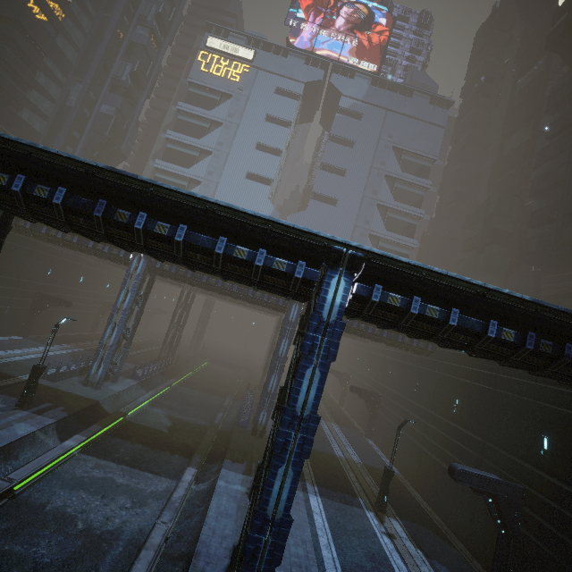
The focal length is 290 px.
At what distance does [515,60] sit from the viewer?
53500 mm

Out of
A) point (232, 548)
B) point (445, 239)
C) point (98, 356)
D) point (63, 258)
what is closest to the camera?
point (232, 548)

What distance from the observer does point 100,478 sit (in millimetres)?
14688

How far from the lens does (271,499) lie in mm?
8438

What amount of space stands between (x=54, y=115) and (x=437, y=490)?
64.2m

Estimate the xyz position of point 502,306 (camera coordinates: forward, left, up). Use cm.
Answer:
(938, -710, -66)

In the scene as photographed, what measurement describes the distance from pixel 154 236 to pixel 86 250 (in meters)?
19.5

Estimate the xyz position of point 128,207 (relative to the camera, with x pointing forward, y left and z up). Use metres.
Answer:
(9.52, 5.25, 2.60)

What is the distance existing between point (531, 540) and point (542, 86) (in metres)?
58.2

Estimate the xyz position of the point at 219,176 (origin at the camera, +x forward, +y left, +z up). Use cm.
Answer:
(5159, 1201, 1975)

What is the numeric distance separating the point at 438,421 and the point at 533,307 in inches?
609

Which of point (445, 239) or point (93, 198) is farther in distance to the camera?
point (445, 239)

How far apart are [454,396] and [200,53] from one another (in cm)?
6799

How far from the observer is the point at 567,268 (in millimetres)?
31250

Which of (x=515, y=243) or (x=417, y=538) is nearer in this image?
(x=417, y=538)

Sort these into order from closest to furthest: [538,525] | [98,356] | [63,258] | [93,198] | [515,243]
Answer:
[93,198]
[538,525]
[98,356]
[63,258]
[515,243]

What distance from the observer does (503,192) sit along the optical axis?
145ft

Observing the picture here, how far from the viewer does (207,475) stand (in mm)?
17172

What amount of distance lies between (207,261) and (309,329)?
159 inches

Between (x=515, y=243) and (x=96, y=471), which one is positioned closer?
(x=96, y=471)

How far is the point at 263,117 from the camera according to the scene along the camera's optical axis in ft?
176

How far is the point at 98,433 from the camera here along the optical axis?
18219 millimetres

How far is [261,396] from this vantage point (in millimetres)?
25703
